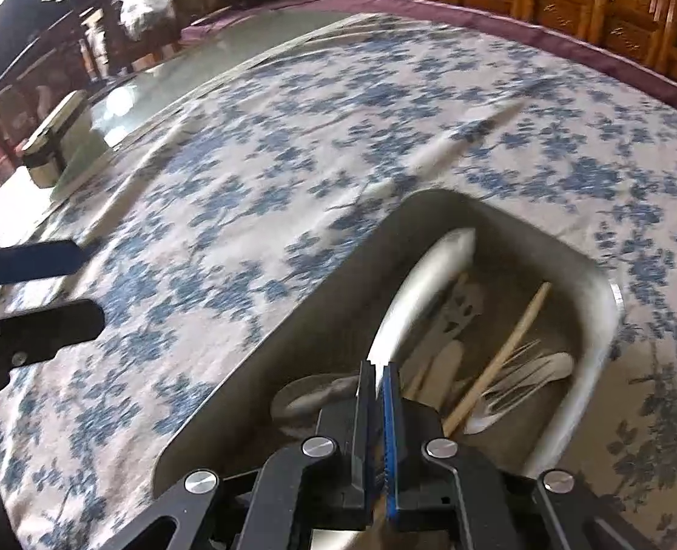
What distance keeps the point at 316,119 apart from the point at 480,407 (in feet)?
0.986

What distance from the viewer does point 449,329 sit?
185 mm

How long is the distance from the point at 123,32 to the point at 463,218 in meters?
1.727

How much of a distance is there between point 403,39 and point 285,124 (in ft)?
0.895

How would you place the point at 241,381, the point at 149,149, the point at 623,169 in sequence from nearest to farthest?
1. the point at 241,381
2. the point at 623,169
3. the point at 149,149

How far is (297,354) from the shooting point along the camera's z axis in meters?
0.170

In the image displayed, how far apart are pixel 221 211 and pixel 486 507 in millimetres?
279

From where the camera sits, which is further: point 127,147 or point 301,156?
point 127,147

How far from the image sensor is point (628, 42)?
2.177ft

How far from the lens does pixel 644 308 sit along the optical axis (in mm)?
182

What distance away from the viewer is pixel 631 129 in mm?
295

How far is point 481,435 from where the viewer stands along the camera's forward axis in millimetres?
162

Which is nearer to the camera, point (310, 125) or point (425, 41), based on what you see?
point (310, 125)

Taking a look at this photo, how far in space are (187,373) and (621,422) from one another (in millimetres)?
252

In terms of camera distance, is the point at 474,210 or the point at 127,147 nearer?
the point at 474,210

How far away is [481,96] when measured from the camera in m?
0.347

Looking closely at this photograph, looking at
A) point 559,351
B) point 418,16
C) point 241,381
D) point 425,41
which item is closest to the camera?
point 241,381

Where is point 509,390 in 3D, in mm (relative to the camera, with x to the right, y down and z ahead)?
(85, 58, 166)

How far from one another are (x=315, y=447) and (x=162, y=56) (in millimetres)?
1847

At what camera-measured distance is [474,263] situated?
20.3cm

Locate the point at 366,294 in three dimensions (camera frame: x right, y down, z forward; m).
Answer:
(0.014, 0.010, 0.195)

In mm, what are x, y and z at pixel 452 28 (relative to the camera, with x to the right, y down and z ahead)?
(170, -397, 484)

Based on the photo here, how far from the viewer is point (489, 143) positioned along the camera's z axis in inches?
11.59
